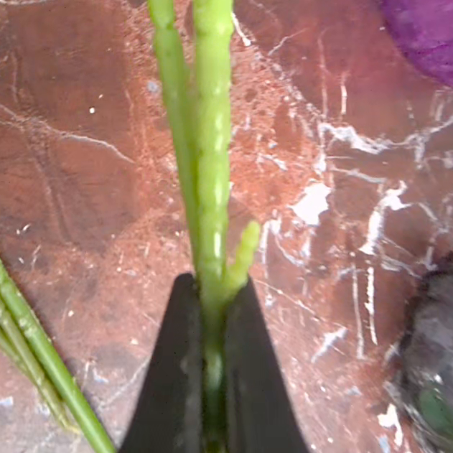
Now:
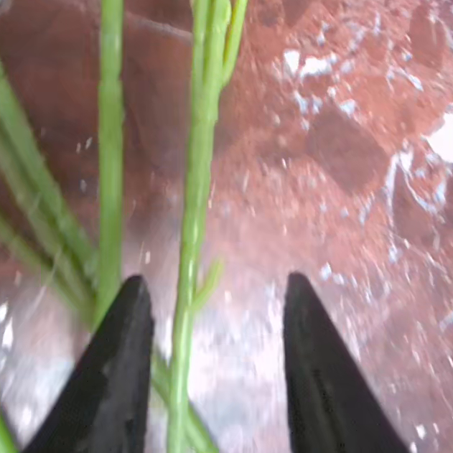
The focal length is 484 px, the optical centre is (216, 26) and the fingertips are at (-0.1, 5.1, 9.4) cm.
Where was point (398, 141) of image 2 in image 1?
[268, 210]
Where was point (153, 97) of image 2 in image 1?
[75, 191]
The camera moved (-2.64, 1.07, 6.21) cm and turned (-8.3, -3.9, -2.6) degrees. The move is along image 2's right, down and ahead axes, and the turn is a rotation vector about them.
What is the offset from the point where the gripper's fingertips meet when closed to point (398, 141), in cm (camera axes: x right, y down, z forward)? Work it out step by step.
In image 1: (268, 210)
Lens distortion: small
Corrected for the turn = (268, 210) rotated by (8.3, 3.9, 2.6) degrees = (292, 137)
Parallax in x = 292 - 398 = -106 px
Pixels from centre = 292 - 216 = 76 px
Depth = (focal length · move right - pixels from centre · move ahead) / parallax = (484 · (-2.64) - 76 · 6.21) / (-106) = (-1277.76 - 471.96) / (-106) = -1749.72 / (-106) = 16.5 cm
Right of the camera ≈ 6.2 cm
Down from the camera ≈ 3.6 cm
Offset = (right, down, depth) - fingertips = (6.2, 3.6, 16.5) - (-0.1, 5.1, 9.4) = (6.3, -1.5, 7.1) cm
Would closing now pinch that exact spot? no
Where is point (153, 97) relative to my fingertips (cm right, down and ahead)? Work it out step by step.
In image 1: (75, 191)
Lens distortion: small
Corrected for the turn = (75, 191) rotated by (8.3, 3.9, 2.6) degrees = (109, 108)
Parallax in x = 109 - 153 = -44 px
Pixels from centre = 109 - 216 = -107 px
Depth = (focal length · move right - pixels from centre · move ahead) / parallax = (484 · (-2.64) - (-107) · 6.21) / (-44) = (-1277.76 - (-664.47)) / (-44) = -613.29 / (-44) = 13.9 cm
Right of the camera ≈ -1.8 cm
Down from the camera ≈ 1.9 cm
Offset = (right, down, depth) - fingertips = (-1.8, 1.9, 13.9) - (-0.1, 5.1, 9.4) = (-1.7, -3.2, 4.5) cm
Would closing now pinch that exact spot? no
